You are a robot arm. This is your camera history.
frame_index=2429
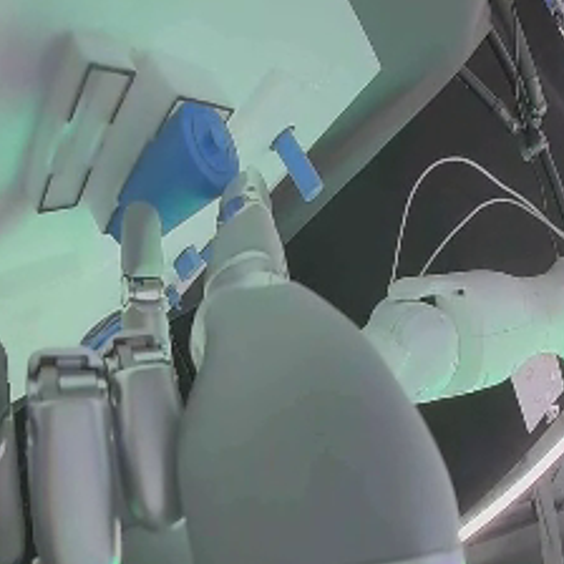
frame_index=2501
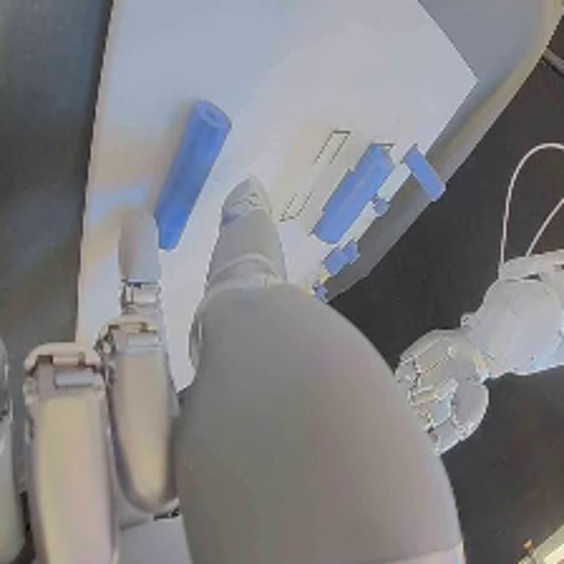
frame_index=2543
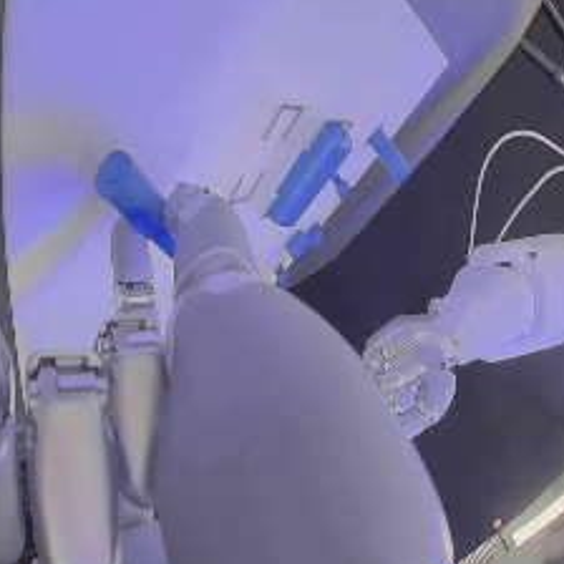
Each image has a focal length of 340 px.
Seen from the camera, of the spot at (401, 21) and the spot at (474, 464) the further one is the spot at (474, 464).
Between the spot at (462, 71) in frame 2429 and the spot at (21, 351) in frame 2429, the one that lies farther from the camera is the spot at (462, 71) in frame 2429.
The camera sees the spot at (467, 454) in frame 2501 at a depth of 1.010m.
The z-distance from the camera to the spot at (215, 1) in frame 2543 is 0.093m.
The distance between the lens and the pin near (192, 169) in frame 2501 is 0.109m.
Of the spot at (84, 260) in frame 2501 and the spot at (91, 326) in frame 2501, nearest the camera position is the spot at (84, 260) in frame 2501.
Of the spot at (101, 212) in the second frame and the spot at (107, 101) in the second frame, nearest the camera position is the spot at (107, 101) in the second frame.
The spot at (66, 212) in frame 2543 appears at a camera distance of 0.110m.
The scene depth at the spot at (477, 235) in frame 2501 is 0.734m.
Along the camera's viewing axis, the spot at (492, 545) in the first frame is 2.417m out.
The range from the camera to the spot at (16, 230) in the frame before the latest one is 0.089m.
